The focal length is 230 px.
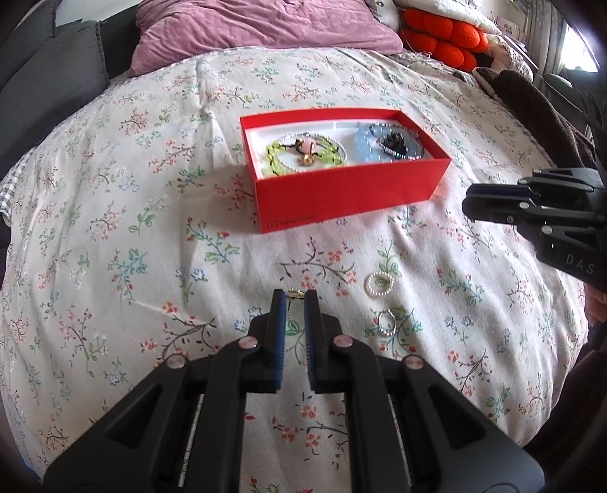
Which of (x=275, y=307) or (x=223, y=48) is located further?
(x=223, y=48)

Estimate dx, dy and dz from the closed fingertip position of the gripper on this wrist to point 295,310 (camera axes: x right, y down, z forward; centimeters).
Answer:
(0.2, 1.4, 2.2)

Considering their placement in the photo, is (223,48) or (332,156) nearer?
(332,156)

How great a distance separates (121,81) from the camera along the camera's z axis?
41.5cm

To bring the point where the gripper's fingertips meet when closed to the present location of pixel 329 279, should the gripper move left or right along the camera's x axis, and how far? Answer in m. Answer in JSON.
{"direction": "right", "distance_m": 0.026}

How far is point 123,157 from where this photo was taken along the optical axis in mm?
233

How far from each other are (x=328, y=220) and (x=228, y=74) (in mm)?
310

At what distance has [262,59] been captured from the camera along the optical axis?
0.337 metres

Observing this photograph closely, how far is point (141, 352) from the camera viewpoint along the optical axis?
123mm

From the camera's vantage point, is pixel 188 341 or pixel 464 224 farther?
pixel 464 224

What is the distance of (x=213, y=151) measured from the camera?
234 millimetres

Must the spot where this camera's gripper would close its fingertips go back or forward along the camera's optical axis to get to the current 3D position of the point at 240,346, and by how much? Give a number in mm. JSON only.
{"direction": "back", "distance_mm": 55}

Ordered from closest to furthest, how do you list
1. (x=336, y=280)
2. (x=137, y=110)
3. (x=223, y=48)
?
(x=336, y=280) < (x=137, y=110) < (x=223, y=48)

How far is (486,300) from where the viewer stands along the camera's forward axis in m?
0.149

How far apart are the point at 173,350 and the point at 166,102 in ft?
1.135

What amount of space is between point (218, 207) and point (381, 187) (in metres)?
0.137

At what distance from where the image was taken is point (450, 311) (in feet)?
0.499

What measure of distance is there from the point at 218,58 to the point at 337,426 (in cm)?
55.6

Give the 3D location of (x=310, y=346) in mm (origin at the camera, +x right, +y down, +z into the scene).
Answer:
(6, 39, 78)

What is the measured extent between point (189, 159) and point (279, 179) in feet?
0.477

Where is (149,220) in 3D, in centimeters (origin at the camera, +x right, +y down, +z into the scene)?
(-13.0, -1.6, 18.2)

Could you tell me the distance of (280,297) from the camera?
11.1cm

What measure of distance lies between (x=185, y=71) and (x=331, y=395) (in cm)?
50.7

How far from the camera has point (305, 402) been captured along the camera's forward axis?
118mm

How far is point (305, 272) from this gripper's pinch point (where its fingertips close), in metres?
0.038

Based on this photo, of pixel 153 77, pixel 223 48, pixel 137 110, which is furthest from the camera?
pixel 223 48

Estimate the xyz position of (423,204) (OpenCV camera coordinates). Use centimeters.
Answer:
(13.2, -3.4, 20.8)
